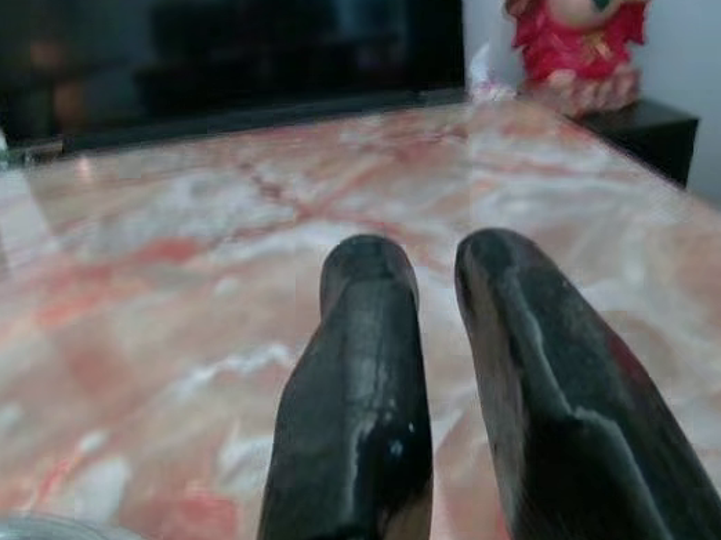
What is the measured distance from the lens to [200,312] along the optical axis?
35.8 cm

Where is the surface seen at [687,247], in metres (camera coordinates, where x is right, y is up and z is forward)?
(0.212, 0.014, 0.350)

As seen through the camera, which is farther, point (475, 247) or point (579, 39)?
point (579, 39)

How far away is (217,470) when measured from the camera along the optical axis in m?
0.239

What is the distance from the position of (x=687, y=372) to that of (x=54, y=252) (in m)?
0.476

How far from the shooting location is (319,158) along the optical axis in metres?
0.622

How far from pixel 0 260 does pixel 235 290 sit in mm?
247

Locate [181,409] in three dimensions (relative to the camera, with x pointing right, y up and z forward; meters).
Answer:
(-0.088, -0.069, 0.277)

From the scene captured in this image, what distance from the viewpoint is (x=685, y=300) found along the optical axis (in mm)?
302

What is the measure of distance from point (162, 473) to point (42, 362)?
0.141m

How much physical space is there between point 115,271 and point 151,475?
229 millimetres

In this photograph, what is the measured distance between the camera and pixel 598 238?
0.374 m

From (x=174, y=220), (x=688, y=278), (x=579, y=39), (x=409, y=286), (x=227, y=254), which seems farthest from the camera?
(x=579, y=39)

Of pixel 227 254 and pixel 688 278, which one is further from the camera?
pixel 227 254

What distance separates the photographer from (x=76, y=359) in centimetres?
33.1

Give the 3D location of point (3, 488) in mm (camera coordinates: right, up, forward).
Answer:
(-157, -96, 249)

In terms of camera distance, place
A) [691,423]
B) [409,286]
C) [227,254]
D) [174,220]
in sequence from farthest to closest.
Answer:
[174,220]
[227,254]
[691,423]
[409,286]

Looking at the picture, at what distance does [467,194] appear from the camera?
47.1 cm

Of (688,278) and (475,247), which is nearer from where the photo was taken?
(475,247)

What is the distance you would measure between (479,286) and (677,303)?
0.263 metres

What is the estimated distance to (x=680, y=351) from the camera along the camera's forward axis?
26.5 centimetres

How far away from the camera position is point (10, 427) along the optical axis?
285 millimetres

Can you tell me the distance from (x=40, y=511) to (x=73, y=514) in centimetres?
1.6
